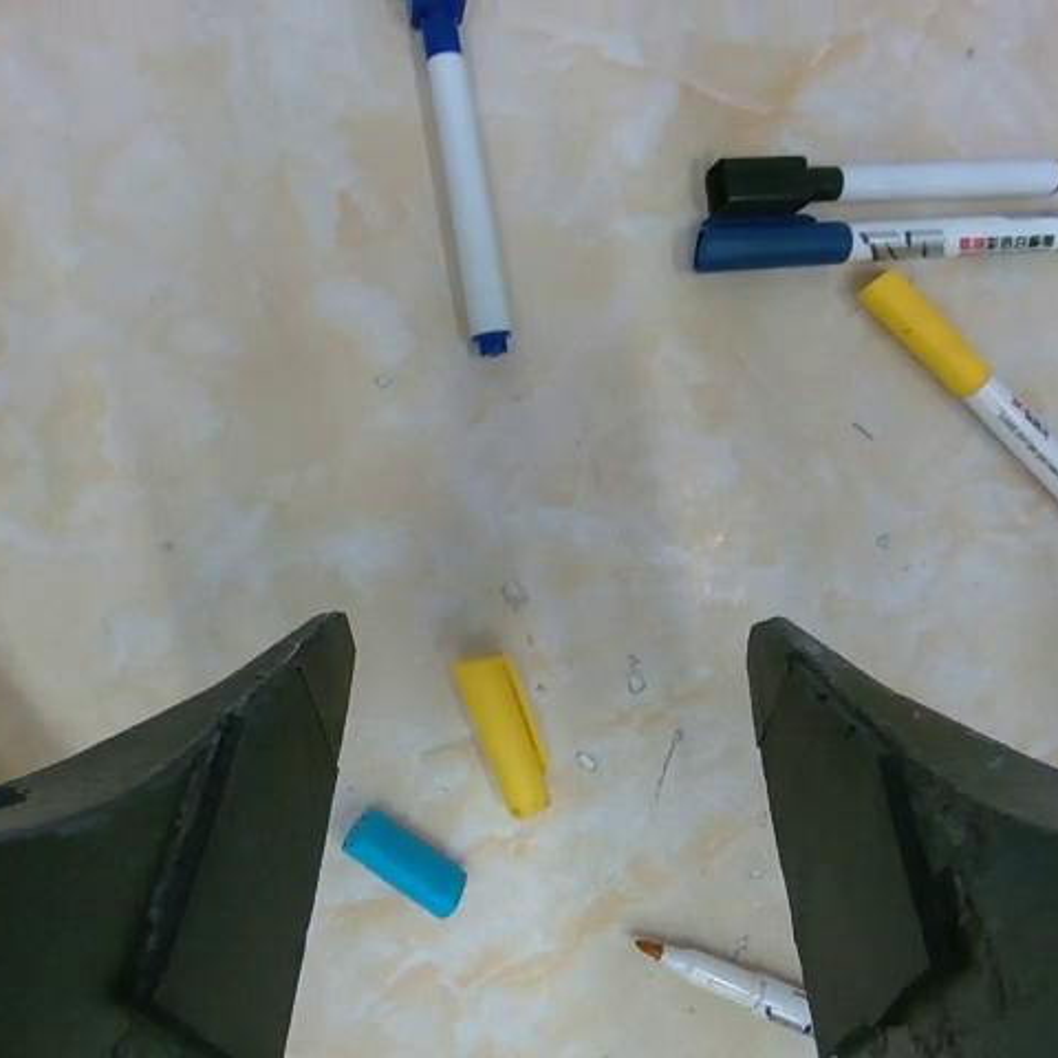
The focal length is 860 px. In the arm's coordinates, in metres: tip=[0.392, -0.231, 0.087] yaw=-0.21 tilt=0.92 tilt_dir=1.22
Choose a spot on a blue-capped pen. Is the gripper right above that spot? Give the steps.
Blue-capped pen: at (481, 236)
Spot straight below the gripper: (510, 618)
Offset right in the image ≈ -0.007 m
Offset up in the image ≈ 0.092 m
Image right, in the arm's axes = (cos(yaw), sin(yaw)) = (cos(-0.21), sin(-0.21)) = (0.978, -0.208)
Image up, in the arm's axes = (-sin(yaw), cos(yaw)) = (0.208, 0.978)
Move = offset right · image right + offset up · image up = -0.007 · (0.978, -0.208) + 0.092 · (0.208, 0.978) = (0.012, 0.091) m
Goal = tip + move = (0.392, -0.231) + (0.012, 0.091) = (0.404, -0.140) m
Length of the move = √(0.012² + 0.091²) = 0.092 m
Lined up (within 0.02 m)? 0.092 ≥ 0.02, so no
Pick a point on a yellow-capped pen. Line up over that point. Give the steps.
Yellow-capped pen: at (893, 298)
Spot straight below the gripper: (510, 618)
Offset right in the image ≈ 0.100 m
Offset up in the image ≈ 0.082 m
Image right, in the arm's axes = (cos(yaw), sin(yaw)) = (cos(-0.21), sin(-0.21)) = (0.978, -0.208)
Image up, in the arm's axes = (-sin(yaw), cos(yaw)) = (0.208, 0.978)
Move = offset right · image right + offset up · image up = 0.100 · (0.978, -0.208) + 0.082 · (0.208, 0.978) = (0.115, 0.059) m
Goal = tip + move = (0.392, -0.231) + (0.115, 0.059) = (0.507, -0.172) m
Length of the move = √(0.115² + 0.059²) = 0.129 m
Lined up before the move (within 0.02 m)? 0.129 ≥ 0.02, so no
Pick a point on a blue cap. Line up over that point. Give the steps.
Blue cap: at (378, 843)
Spot straight below the gripper: (510, 618)
Offset right in the image ≈ -0.033 m
Offset up in the image ≈ -0.053 m
Image right, in the arm's axes = (cos(yaw), sin(yaw)) = (cos(-0.21), sin(-0.21)) = (0.978, -0.208)
Image up, in the arm's axes = (-sin(yaw), cos(yaw)) = (0.208, 0.978)
Move = offset right · image right + offset up · image up = -0.033 · (0.978, -0.208) + (-0.053) · (0.208, 0.978) = (-0.043, -0.045) m
Goal = tip + move = (0.392, -0.231) + (-0.043, -0.045) = (0.349, -0.276) m
Length of the move = √((-0.043)² + (-0.045)²) = 0.062 m
Lined up before the move (within 0.02 m)? 0.062 ≥ 0.02, so no
